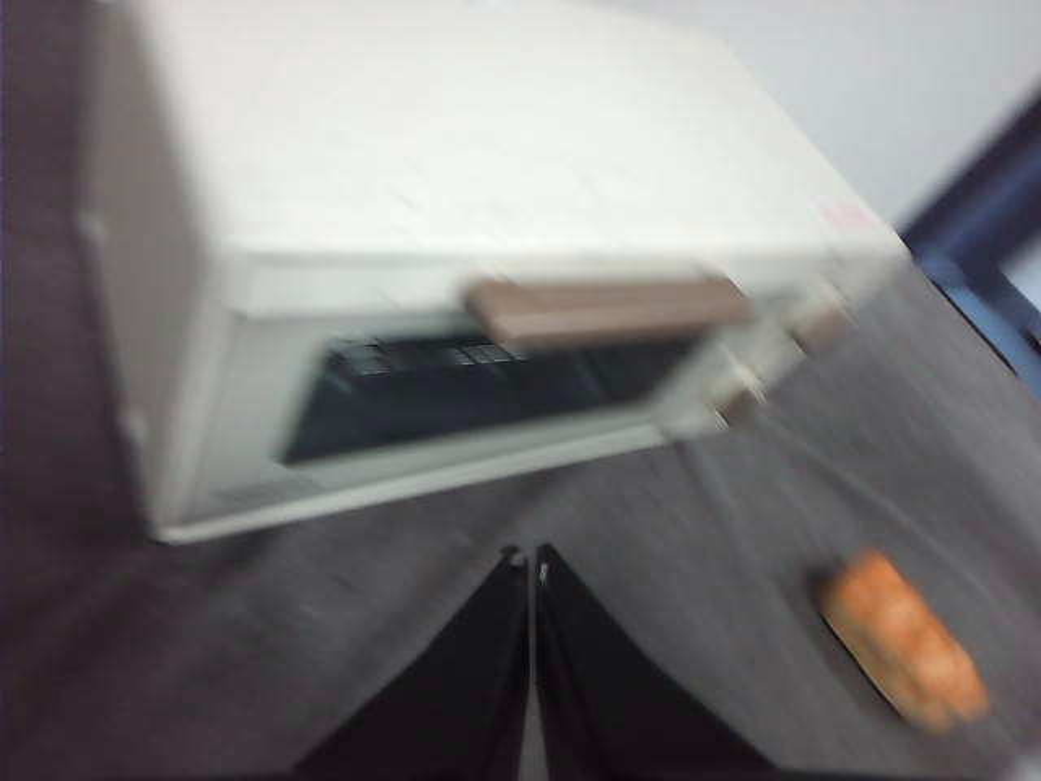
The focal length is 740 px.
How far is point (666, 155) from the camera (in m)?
0.34
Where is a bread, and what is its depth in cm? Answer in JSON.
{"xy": [903, 635], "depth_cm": 45.6}
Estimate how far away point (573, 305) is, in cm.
26.3
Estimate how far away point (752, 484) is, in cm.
54.7
